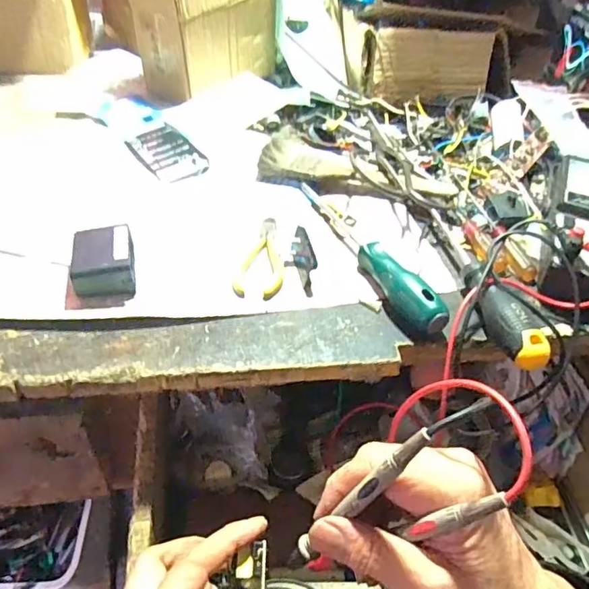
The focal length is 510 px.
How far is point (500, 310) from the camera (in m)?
0.351
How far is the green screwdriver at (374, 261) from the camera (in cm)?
42.1
